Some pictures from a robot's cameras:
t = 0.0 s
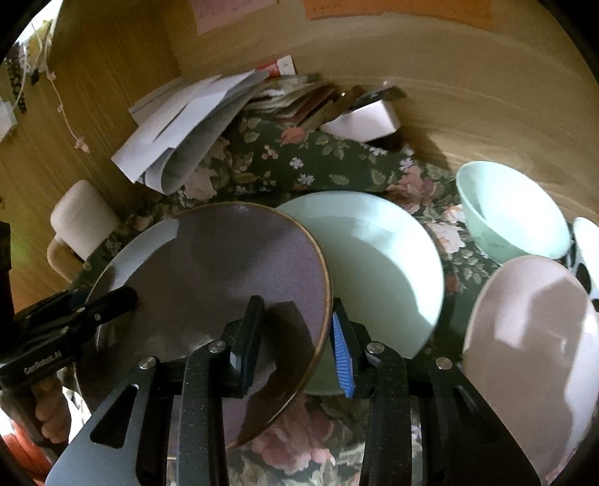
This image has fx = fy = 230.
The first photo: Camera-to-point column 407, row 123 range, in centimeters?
The distance from the camera to point column 407, row 123 is 22.1 centimeters.

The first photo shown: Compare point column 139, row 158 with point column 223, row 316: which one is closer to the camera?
Comparing point column 139, row 158 and point column 223, row 316, the smaller distance from the camera belongs to point column 223, row 316.

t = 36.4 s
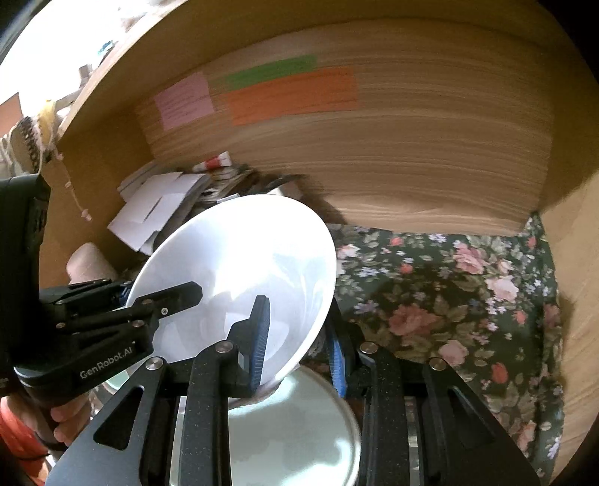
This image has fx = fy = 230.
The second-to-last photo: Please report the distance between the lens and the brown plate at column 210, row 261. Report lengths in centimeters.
The depth at the brown plate at column 210, row 261 is 16.8 centimeters.

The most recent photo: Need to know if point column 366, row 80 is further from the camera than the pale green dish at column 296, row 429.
yes

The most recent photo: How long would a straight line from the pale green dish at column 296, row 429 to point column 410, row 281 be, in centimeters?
The 3D distance between the pale green dish at column 296, row 429 and point column 410, row 281 comes to 23.1 centimeters.

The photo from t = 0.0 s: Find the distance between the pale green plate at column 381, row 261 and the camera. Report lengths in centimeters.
The distance between the lens and the pale green plate at column 381, row 261 is 18.7 centimeters.

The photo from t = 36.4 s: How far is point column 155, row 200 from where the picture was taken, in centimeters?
The range from the camera to point column 155, row 200 is 32.6 centimeters.

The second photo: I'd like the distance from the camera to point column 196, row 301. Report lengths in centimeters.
Point column 196, row 301 is at a depth of 16.0 centimeters.

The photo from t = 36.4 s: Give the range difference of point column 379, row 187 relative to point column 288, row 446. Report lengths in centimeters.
The depth of point column 379, row 187 exceeds that of point column 288, row 446 by 17.8 centimeters.

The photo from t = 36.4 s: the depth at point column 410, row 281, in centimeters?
The range from the camera to point column 410, row 281 is 28.3 centimeters.

